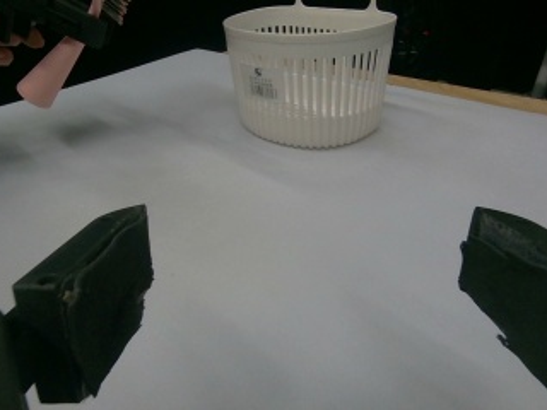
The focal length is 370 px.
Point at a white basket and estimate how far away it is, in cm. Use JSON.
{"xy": [310, 53], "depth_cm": 28.7}
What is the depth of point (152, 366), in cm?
17.9
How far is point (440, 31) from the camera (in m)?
1.814
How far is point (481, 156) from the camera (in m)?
0.315
